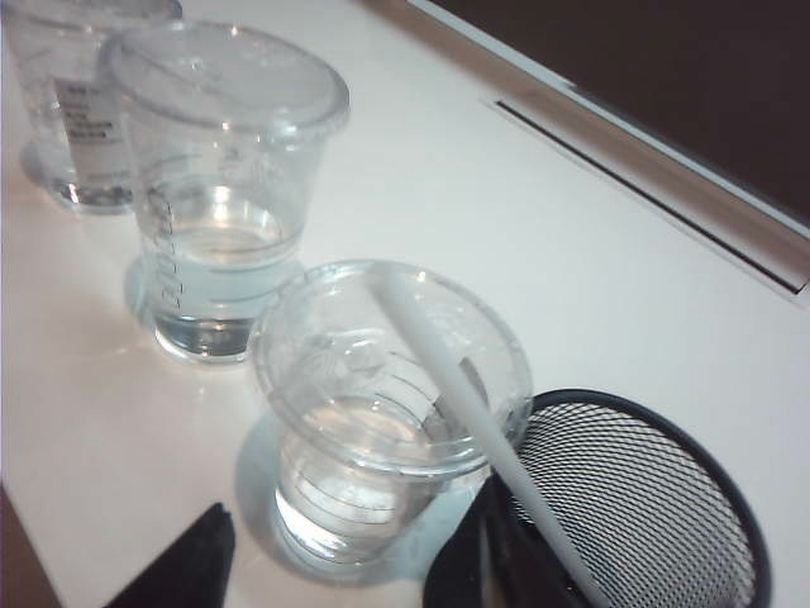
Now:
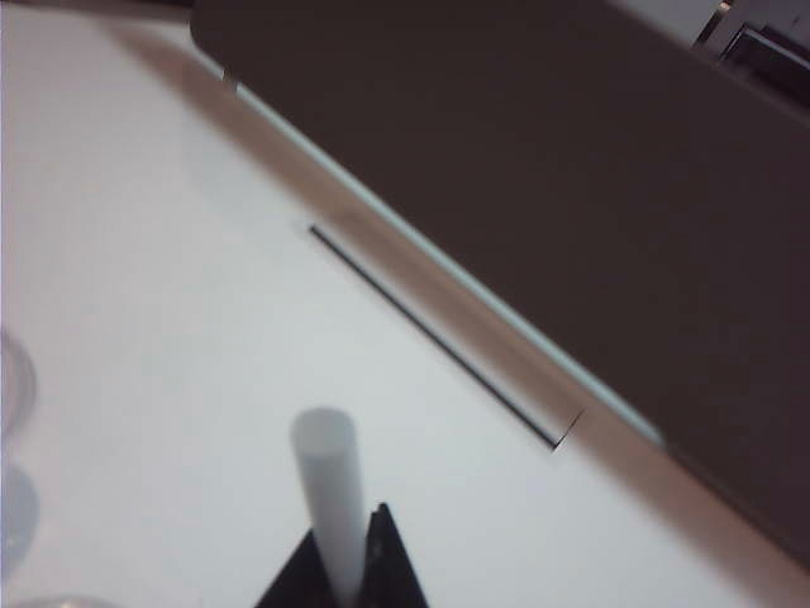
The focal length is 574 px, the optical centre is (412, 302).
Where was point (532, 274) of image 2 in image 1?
[748, 122]
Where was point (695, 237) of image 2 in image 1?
out of view
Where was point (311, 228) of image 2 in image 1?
[498, 102]
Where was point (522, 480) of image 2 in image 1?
[763, 317]
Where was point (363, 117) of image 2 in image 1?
out of view
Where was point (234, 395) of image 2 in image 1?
[456, 226]
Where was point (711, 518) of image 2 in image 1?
out of view
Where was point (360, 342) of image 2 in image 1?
[565, 193]
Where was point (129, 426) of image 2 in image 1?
[372, 241]
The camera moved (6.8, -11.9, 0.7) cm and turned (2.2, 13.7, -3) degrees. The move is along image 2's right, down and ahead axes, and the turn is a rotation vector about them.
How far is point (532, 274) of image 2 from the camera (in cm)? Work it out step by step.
Same point in image 1: (748, 122)
Lens distortion: small
With the camera's turn undone = (748, 122) rotated by (-2.2, -13.7, 3) degrees = (588, 175)
Shift in y = 175 − 274 = -99 px
Pixels from centre = 175 − 302 = -127 px
Depth = (focal length × move down − pixels from centre × move ahead) / shift = (574 × (-11.9) − (-127) × 0.7) / (-99) = (-6830.6 − (-88.9)) / (-99) = -6741.7 / (-99) = 68.1 cm
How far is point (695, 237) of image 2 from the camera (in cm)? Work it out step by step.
Same point in image 1: out of view, so can't triangulate
Estimated depth ≈ 57.1 cm
